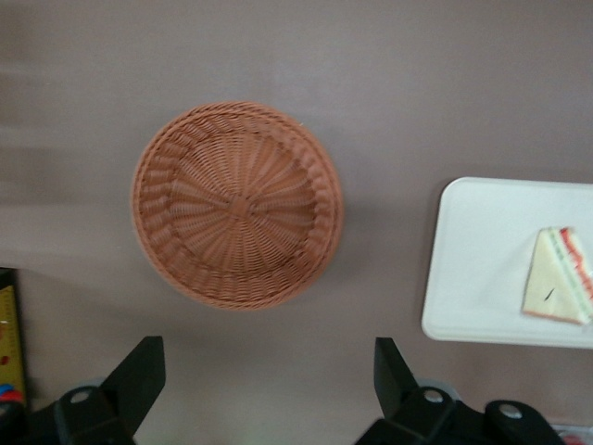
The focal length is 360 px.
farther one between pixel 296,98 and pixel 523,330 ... pixel 523,330
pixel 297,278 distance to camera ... 528 millimeters
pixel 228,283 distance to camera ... 550 millimeters
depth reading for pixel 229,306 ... 532 millimeters
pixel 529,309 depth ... 579 millimeters
